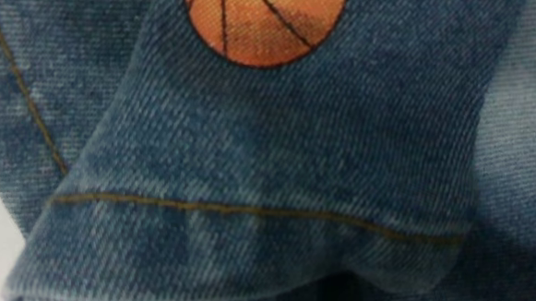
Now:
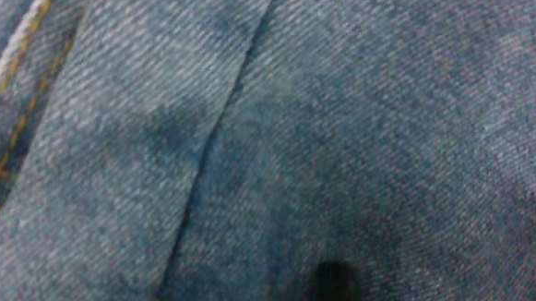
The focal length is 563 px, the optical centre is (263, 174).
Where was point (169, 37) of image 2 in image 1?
out of view
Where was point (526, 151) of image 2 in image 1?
out of view
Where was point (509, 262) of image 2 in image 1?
out of view
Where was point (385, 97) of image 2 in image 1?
out of view
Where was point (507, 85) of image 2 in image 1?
out of view
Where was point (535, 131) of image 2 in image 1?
out of view
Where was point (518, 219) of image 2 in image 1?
out of view
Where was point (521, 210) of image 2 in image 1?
out of view
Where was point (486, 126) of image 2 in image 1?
out of view
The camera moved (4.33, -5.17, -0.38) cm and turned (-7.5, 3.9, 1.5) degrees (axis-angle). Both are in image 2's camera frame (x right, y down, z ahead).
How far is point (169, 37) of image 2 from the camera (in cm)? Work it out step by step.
In image 1: out of view, so can't triangulate
Estimated depth ≈ 11.2 cm
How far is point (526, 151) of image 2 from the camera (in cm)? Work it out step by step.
In image 1: out of view, so can't triangulate
Estimated depth ≈ 13.0 cm
